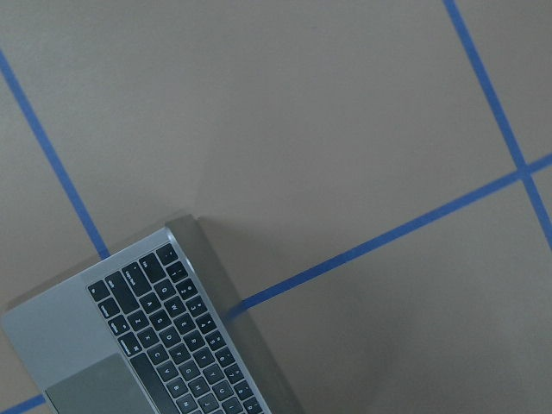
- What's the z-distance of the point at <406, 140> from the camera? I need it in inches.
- 15.0 in.
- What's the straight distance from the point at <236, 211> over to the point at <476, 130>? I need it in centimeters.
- 24.2 cm.
